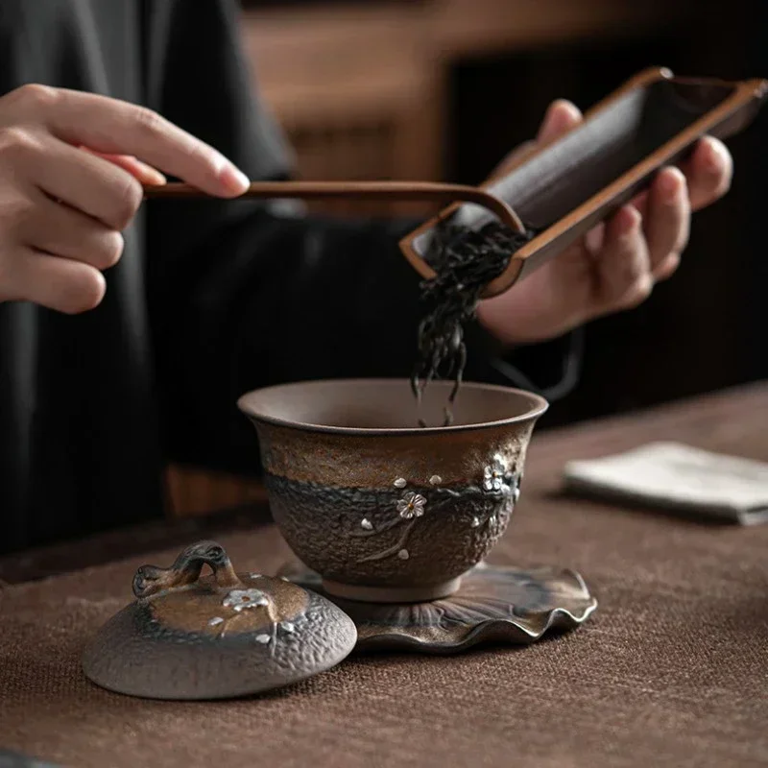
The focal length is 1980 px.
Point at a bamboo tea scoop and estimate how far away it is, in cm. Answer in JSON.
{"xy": [360, 193], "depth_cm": 69.2}
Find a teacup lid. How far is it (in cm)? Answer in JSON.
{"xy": [215, 632], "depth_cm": 59.0}
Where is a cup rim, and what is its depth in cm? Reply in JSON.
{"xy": [407, 430], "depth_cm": 61.9}
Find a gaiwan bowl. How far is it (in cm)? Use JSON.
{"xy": [391, 480], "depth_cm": 62.6}
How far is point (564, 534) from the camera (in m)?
0.784
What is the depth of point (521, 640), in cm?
63.9
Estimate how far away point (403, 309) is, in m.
0.942
